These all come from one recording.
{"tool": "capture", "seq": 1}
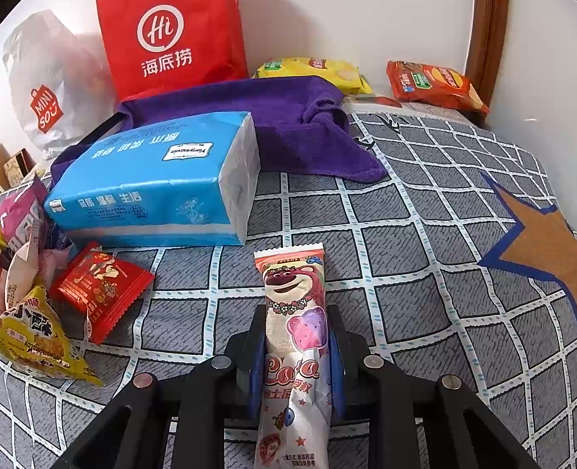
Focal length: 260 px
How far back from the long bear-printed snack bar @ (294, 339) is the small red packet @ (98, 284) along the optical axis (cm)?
Approximately 2.5 centimetres
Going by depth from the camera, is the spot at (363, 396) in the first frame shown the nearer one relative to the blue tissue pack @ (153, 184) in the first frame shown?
Yes
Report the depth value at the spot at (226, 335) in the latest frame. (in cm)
Approximately 11.7 centimetres
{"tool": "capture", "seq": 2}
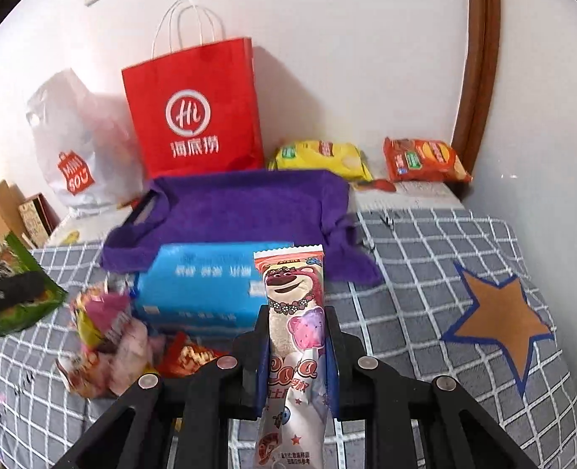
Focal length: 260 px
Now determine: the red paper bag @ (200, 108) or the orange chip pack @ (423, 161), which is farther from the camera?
The orange chip pack
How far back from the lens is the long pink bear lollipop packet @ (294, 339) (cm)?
Approximately 9.0 centimetres
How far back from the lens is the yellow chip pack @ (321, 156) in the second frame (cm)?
Approximately 46.5 centimetres
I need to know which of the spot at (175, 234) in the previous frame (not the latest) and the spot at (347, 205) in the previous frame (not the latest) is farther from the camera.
The spot at (347, 205) in the previous frame (not the latest)
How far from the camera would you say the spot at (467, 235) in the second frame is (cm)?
Approximately 33.6 centimetres
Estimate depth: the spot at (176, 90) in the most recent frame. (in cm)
Approximately 35.6 centimetres
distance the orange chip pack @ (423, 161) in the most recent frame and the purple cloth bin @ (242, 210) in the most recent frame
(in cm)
Approximately 36.7 centimetres
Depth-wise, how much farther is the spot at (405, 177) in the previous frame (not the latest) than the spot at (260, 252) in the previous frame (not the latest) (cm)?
Approximately 5.2 centimetres
